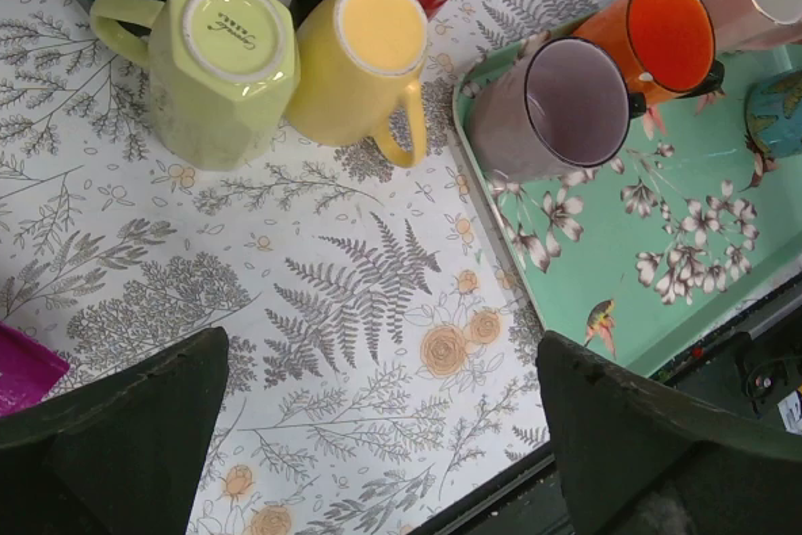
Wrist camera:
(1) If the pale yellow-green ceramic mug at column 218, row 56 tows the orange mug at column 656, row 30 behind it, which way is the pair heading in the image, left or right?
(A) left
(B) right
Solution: (A)
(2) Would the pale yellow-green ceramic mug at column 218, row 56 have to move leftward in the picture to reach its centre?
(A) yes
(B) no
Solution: (B)
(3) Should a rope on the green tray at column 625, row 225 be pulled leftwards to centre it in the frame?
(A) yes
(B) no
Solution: (A)
